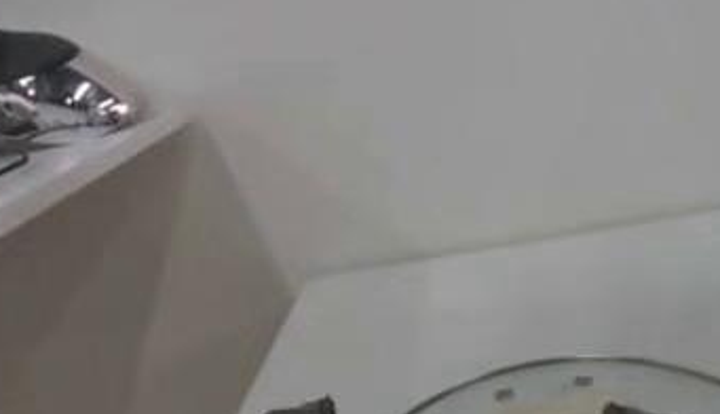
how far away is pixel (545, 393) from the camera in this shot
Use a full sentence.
In this image, the depth of pixel (545, 393) is roughly 17.7 in.
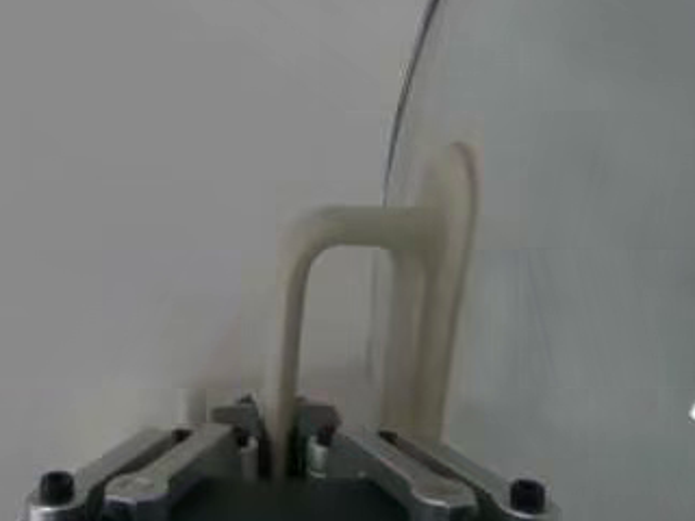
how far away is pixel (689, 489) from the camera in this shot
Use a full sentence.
In this image, the depth of pixel (689, 489) is roughly 10.6 in.
